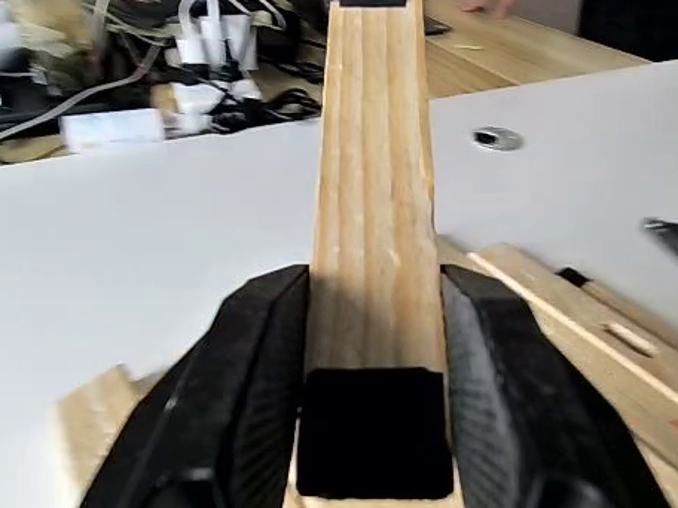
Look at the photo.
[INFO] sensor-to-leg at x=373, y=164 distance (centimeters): 11
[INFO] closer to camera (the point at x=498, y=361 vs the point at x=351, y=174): point at x=498, y=361
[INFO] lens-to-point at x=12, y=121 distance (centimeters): 54
